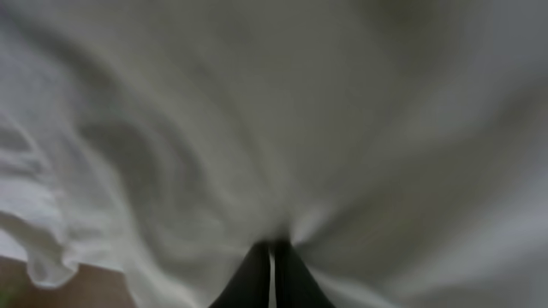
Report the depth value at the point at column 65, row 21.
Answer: 0.077 m
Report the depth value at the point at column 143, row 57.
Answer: 0.079 m
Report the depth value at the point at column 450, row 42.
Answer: 0.065 m
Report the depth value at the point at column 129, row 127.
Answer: 0.092 m
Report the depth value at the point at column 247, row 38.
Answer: 0.072 m
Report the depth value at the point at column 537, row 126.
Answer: 0.071 m
